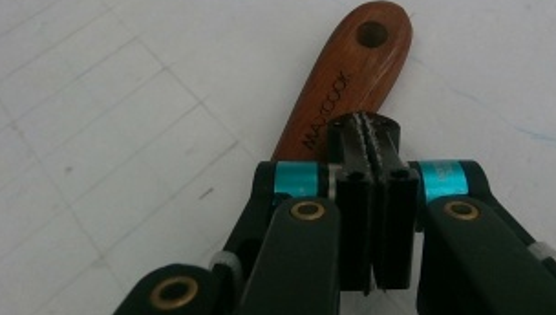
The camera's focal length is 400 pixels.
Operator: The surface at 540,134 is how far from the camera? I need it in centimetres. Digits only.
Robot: 10.2
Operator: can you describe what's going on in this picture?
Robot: a brown wooden handle with a hole near its end and dark lettering on it lies on a pale surface marked with faint lines. a black gripper with shiny blue-green parts is in front of it, hiding the rest of the item.
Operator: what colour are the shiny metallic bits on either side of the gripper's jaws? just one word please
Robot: turquoise
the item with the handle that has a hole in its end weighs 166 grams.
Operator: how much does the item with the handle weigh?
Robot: it weighs 166 grams.
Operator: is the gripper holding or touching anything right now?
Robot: the jaws look closed with nothing clearly between them, though it's hard to tell if they're touching the handle behind them.
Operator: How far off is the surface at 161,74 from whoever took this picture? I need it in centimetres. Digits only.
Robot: 13.2
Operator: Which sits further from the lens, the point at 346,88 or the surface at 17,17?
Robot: surface at 17,17
